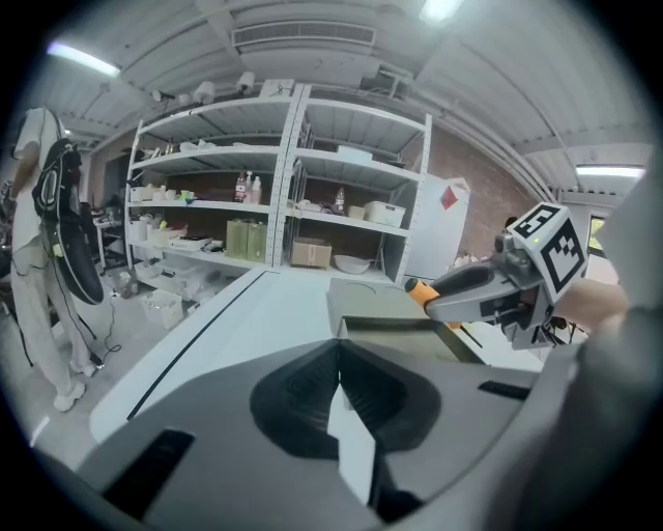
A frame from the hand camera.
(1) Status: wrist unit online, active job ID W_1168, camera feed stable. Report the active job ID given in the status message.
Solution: W_1168
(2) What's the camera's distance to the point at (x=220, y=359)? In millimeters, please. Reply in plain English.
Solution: The distance from the camera to the point at (x=220, y=359) is 173 millimetres.
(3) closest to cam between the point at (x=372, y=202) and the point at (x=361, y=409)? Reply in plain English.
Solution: When the point at (x=372, y=202) and the point at (x=361, y=409) are compared by distance to the camera, the closer is the point at (x=361, y=409).
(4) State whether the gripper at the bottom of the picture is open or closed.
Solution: The gripper looks nearly closed, with only a narrow gap between its fingers.
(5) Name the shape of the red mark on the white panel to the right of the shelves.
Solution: A diamond
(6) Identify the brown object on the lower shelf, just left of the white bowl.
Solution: It is a cardboard box.
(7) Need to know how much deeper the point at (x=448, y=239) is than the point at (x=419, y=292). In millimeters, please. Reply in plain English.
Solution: Along the optical axis, the point at (x=448, y=239) is offset behind the point at (x=419, y=292) by 991 millimetres.
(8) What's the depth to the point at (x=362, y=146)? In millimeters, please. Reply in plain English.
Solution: The depth of the point at (x=362, y=146) is 1405 millimetres.
